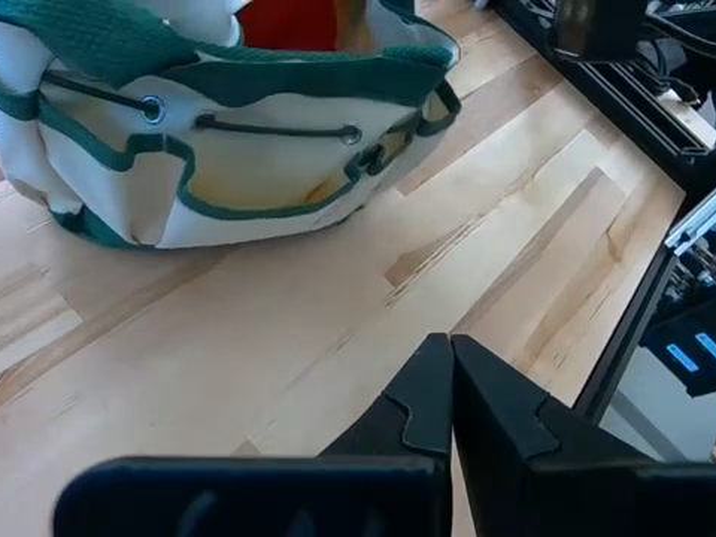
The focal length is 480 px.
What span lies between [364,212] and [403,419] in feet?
0.90

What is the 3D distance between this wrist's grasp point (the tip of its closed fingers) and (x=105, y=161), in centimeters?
15.7

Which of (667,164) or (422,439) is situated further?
(667,164)

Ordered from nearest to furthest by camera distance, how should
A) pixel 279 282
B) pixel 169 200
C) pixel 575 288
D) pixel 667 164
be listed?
pixel 169 200
pixel 279 282
pixel 575 288
pixel 667 164

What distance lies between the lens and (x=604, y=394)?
0.33m

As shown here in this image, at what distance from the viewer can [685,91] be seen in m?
0.59

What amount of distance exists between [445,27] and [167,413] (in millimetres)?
436

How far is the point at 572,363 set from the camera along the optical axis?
0.33 meters

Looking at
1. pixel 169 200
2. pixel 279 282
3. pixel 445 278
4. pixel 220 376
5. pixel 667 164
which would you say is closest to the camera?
pixel 169 200

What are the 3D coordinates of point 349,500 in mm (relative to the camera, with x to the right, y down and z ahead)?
(-1, 17, 36)

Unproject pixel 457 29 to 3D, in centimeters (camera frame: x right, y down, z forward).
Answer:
(10.2, -24.6, 48.8)

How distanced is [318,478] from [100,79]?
17.4 cm

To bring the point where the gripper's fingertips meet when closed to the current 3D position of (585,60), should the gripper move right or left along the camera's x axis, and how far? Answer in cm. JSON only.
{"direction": "right", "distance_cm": 10.8}

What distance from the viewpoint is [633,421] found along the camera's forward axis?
138.2 cm

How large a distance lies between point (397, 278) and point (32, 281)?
19.5 cm

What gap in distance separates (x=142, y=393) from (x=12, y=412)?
1.93 inches

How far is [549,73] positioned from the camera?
1.683 feet

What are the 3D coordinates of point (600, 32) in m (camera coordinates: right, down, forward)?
(0.132, -0.129, 0.252)

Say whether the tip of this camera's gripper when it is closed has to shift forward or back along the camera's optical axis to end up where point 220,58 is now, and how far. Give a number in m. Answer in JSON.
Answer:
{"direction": "forward", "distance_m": 0.061}

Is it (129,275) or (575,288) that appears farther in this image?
(575,288)

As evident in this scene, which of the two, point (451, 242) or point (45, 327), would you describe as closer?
point (45, 327)

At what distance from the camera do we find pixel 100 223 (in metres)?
0.25

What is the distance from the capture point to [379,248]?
32.2cm

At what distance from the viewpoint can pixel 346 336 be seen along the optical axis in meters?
0.28

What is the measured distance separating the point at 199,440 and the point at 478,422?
0.19 meters

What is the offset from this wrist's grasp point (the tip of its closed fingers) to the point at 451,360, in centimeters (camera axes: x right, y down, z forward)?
(-0.3, -0.3, -2.2)

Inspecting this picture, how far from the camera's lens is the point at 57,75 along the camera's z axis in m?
0.17
